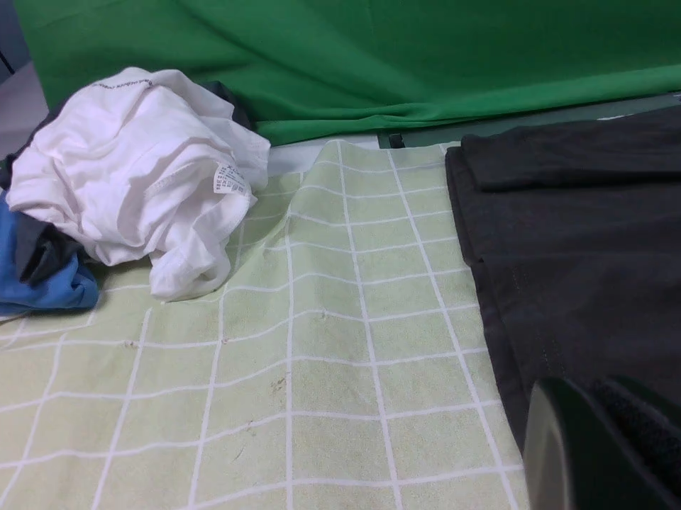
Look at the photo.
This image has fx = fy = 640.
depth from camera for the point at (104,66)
Seen from the camera, the point at (104,66) lies at a depth of 625 mm.

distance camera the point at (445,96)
The point at (445,96) appears at a camera distance of 630 mm.

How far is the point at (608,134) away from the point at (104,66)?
A string stretched from the point at (608,134) to the point at (104,66) would measure 469 mm.

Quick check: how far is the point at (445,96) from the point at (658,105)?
The segment joining the point at (445,96) and the point at (658,105) has a length of 193 mm.

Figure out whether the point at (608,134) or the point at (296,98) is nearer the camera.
Weighing the point at (296,98) against the point at (608,134) for camera distance, the nearer is the point at (608,134).

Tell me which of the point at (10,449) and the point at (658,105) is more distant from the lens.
Of the point at (10,449) and the point at (658,105), the one farther from the camera is the point at (658,105).

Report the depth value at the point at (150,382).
The distance between the lens and the point at (150,382) is 360 mm.

